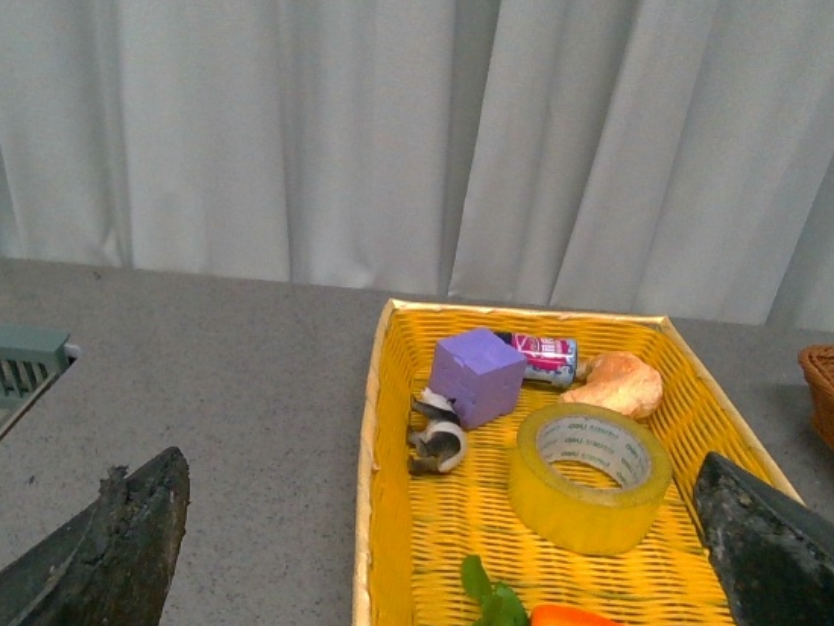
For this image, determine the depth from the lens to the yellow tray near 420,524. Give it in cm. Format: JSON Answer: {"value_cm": 43.7}
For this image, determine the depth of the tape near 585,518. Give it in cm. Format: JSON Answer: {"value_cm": 40.8}
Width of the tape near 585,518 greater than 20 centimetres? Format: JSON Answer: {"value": false}
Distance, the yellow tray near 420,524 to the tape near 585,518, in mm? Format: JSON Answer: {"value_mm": 114}
